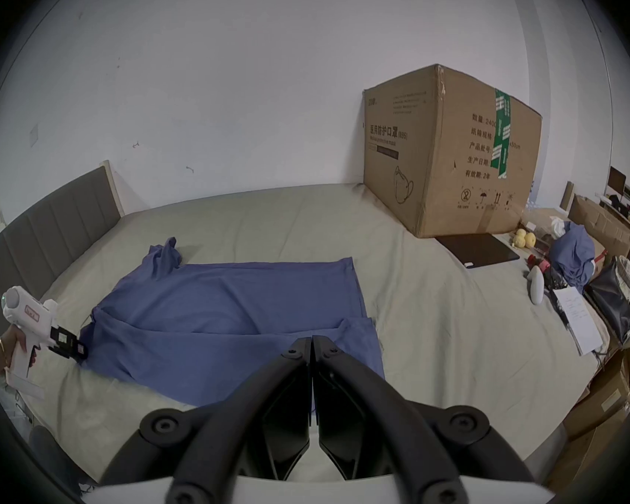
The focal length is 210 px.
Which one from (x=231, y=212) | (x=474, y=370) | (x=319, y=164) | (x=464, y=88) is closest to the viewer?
(x=474, y=370)

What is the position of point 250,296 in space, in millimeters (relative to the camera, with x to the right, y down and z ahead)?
(-128, 90, 400)

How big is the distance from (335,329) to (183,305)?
31.7 centimetres

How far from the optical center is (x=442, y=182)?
492 mm

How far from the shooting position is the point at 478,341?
0.927 feet

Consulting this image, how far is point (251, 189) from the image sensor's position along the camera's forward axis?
1.059m

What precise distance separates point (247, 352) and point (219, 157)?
983 millimetres

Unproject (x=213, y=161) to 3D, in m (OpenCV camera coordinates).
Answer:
(-0.525, -0.464, 0.945)

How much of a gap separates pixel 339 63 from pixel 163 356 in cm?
123.8

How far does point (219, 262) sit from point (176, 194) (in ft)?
2.656

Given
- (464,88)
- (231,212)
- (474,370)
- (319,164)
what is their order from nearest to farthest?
(474,370)
(464,88)
(231,212)
(319,164)

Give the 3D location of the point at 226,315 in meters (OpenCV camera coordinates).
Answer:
(-0.167, 0.121, 0.363)

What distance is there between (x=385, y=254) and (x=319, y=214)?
30.3cm

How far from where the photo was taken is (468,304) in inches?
14.01

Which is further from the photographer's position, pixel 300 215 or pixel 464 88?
pixel 300 215

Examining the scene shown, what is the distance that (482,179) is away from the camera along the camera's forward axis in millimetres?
483

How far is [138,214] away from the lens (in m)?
0.930

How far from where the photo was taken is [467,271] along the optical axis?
43.9cm

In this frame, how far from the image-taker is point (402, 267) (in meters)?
0.471

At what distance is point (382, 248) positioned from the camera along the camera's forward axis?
1.773 feet

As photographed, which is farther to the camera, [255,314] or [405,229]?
[405,229]

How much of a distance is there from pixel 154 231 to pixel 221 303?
59.7 centimetres

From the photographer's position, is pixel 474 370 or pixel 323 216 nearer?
pixel 474 370
